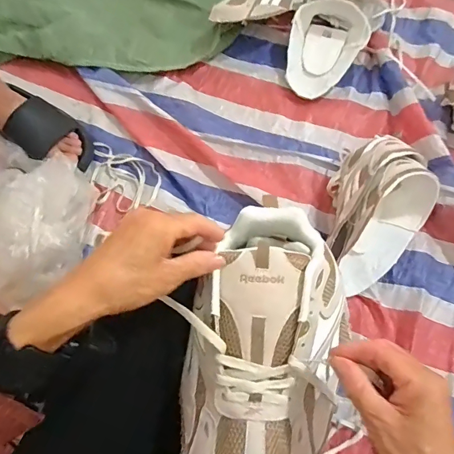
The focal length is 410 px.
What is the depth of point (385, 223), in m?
0.67
